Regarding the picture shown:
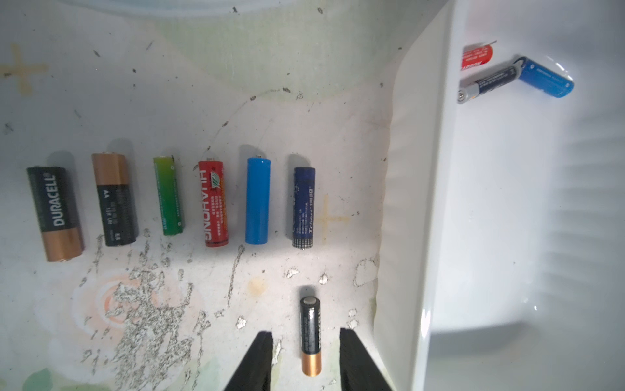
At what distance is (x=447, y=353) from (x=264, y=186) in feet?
0.60

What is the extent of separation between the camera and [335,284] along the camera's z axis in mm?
155

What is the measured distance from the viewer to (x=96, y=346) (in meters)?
0.14

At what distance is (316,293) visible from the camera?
0.15m

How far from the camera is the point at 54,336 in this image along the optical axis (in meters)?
0.14

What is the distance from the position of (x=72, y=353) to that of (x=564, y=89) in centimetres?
36.1

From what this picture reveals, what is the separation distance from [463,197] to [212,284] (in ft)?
0.59

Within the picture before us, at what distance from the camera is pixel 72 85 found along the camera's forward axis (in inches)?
4.76

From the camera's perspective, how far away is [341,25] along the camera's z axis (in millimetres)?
134

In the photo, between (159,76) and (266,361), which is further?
(159,76)

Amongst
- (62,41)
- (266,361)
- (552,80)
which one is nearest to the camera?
(266,361)

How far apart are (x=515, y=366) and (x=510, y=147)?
0.512 ft

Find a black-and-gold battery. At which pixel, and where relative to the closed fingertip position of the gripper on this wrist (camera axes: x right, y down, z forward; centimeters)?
[310,315], offset (0.3, 1.5, 4.7)

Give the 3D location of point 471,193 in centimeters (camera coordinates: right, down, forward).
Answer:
(11.7, -0.9, 15.5)

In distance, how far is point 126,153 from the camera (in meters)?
0.13

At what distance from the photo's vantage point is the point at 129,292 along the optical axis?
139mm

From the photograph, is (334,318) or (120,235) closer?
(120,235)

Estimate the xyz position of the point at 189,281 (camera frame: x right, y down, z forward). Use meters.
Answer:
(-0.076, 0.045, 0.142)
